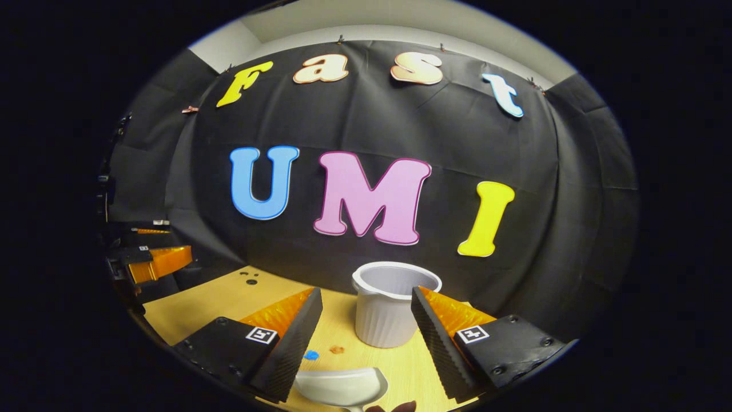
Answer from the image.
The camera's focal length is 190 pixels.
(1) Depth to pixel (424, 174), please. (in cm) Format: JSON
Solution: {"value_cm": 54.6}
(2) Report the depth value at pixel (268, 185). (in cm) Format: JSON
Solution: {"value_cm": 62.1}
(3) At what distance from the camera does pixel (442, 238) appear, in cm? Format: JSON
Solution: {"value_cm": 58.0}
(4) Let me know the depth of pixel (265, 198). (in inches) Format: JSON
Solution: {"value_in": 25.0}
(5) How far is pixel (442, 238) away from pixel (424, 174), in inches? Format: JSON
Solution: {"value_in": 9.8}
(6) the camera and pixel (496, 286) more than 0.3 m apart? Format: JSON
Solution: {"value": true}
